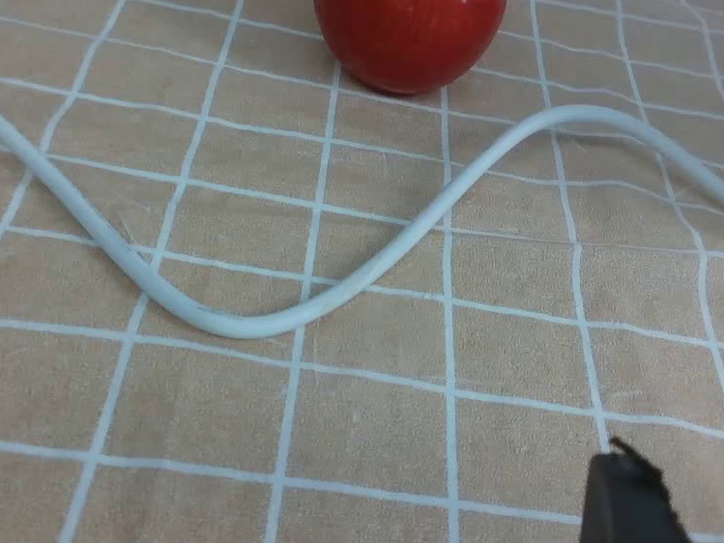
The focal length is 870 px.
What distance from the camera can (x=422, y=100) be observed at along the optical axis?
331 mm

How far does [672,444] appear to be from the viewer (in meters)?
0.243

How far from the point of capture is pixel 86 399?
0.208m

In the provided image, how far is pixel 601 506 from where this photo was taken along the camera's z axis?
0.102 m

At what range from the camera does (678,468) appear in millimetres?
238

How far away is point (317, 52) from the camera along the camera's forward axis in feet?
1.110

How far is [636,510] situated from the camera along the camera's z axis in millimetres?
98

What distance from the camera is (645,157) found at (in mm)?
347
